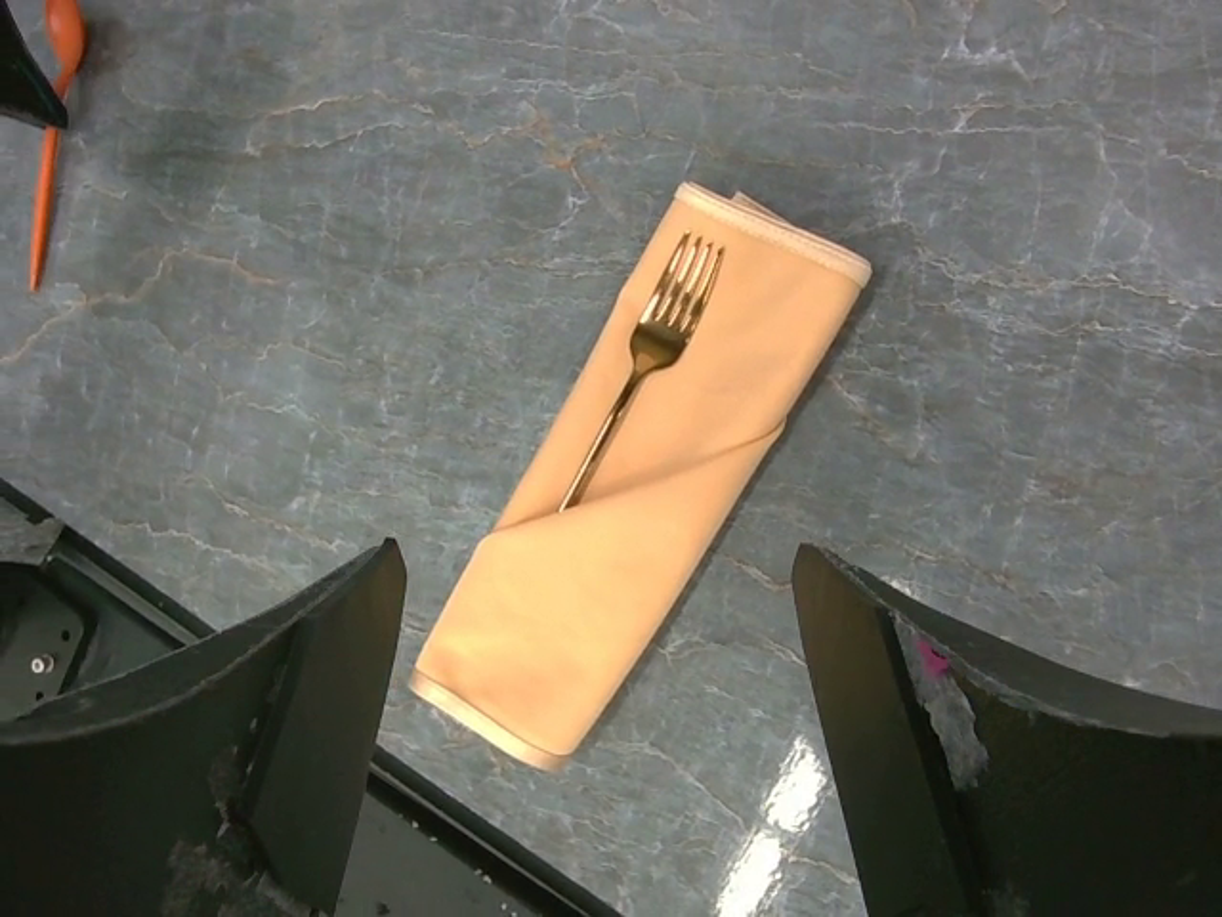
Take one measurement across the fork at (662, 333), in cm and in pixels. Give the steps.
Actual size ≈ 12.4 cm
Edges: (579, 500), (708, 242)
Size in the image = sqrt((708 - 579)^2 + (500 - 242)^2) = 288 px
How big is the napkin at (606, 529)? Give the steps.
Actual size ≈ 25.0 cm
Edges: (488, 740), (780, 220)
Size in the image = sqrt((780 - 488)^2 + (740 - 220)^2) = 596 px
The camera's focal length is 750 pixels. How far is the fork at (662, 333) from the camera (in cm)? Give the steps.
Distance = focal length * actual size / size in the image = 750 * 12.4 / 288 = 32.3 cm
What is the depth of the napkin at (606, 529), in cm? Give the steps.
Distance = focal length * actual size / size in the image = 750 * 25.0 / 596 = 31.5 cm
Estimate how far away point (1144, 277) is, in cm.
28.6
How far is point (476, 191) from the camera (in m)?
0.367
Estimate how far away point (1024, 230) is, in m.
0.299
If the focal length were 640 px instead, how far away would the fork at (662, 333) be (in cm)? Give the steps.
Distance = focal length * actual size / size in the image = 640 * 12.4 / 288 = 27.6 cm
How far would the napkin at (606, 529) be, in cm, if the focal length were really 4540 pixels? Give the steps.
Distance = focal length * actual size / size in the image = 4540 * 25.0 / 596 = 190.4 cm
